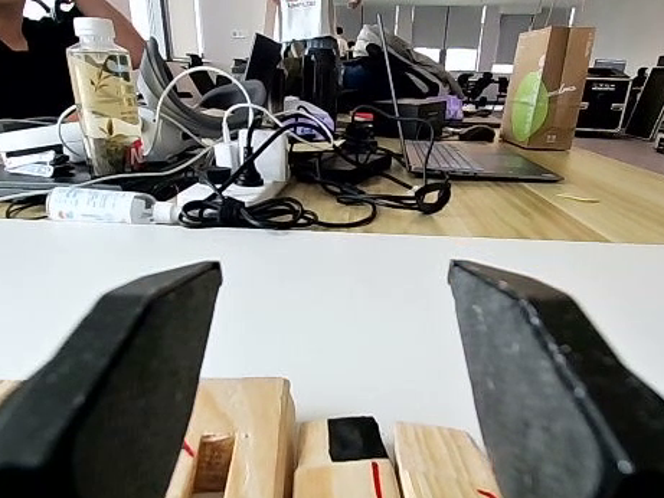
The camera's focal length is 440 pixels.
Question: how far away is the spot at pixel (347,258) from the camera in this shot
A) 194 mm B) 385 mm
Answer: B)

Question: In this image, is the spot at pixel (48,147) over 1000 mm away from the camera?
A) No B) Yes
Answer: A)

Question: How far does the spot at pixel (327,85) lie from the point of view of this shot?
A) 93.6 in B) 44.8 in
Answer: B)

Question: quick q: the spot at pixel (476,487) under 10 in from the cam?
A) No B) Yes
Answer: B)

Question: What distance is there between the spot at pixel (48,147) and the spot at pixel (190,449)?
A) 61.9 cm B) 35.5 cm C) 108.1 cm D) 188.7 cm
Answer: A)

